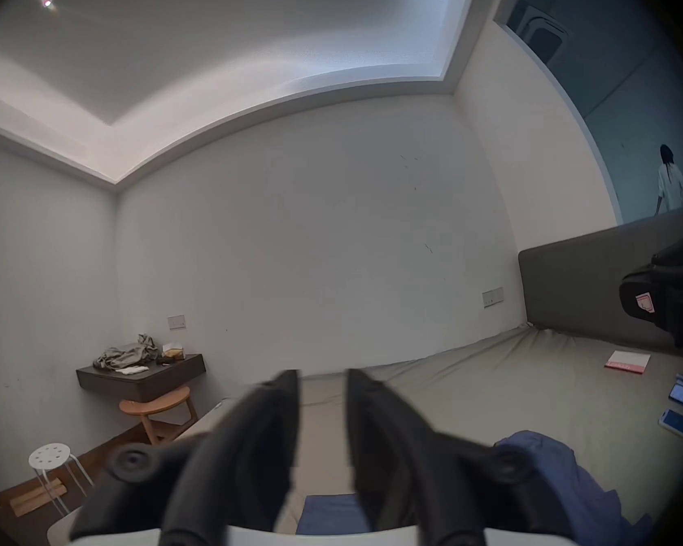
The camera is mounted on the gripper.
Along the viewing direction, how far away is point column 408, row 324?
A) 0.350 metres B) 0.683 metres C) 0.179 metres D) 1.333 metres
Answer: D
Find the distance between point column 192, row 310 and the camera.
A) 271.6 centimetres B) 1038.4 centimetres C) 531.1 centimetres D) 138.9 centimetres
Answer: D
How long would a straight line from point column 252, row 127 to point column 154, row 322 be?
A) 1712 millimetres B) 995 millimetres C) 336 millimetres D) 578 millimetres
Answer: A
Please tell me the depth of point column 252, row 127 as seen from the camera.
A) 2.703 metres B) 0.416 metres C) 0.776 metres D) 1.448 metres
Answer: D
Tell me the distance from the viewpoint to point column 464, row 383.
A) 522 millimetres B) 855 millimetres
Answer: B
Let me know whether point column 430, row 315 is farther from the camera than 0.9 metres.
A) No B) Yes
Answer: B
